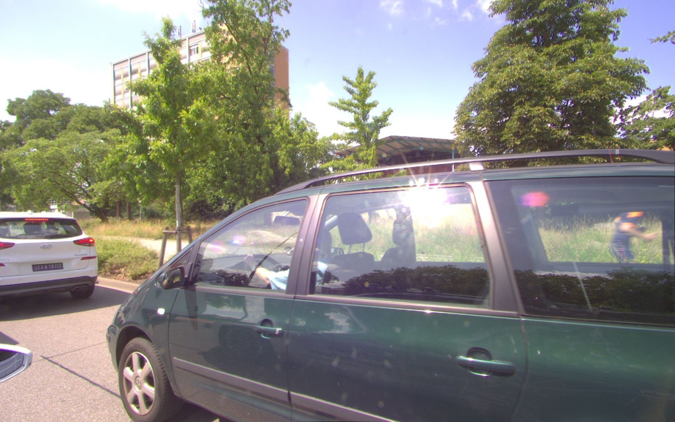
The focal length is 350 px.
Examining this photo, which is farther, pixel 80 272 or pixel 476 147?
pixel 476 147

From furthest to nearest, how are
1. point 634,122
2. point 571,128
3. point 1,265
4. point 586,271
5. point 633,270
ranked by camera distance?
point 634,122 > point 571,128 > point 1,265 > point 586,271 > point 633,270

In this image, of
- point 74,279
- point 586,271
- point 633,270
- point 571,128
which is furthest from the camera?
point 571,128

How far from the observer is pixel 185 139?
7.71 metres

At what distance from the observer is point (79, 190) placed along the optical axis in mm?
30274

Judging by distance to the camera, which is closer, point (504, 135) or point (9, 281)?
point (9, 281)

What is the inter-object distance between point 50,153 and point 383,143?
25.5 m

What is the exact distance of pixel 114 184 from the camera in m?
26.7

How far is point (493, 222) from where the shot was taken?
1442 millimetres

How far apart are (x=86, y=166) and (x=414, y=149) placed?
39.8m

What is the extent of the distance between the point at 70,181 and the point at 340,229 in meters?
38.2

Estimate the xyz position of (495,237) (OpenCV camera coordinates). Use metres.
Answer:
(0.65, 0.08, 1.43)

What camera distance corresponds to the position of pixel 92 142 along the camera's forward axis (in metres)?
27.7

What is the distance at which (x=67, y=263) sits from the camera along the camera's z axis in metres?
5.95

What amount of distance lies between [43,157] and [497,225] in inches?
1346

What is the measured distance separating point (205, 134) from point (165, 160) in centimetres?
103

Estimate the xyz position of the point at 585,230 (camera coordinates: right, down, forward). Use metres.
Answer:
(0.94, 0.05, 1.30)

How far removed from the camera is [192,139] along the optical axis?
7.38 metres

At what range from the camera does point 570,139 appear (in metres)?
12.6

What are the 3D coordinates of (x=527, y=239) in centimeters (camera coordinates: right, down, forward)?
(74, 8, 134)

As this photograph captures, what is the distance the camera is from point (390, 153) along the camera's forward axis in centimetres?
5003

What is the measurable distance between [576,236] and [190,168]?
9.25 meters

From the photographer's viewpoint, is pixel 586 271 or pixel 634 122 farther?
pixel 634 122
